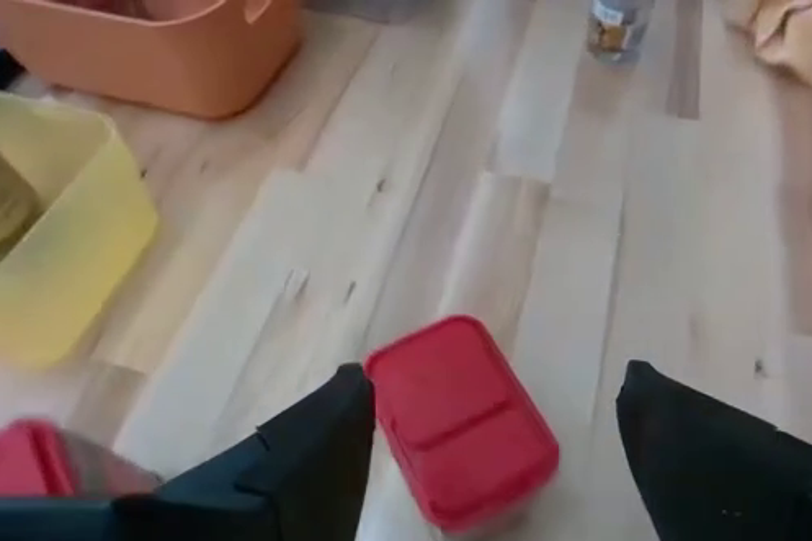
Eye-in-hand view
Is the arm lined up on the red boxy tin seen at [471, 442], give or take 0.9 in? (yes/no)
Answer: no
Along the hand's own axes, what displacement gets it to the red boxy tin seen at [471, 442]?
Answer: left: 0.1 in, then down: 1.7 in, then forward: 1.8 in
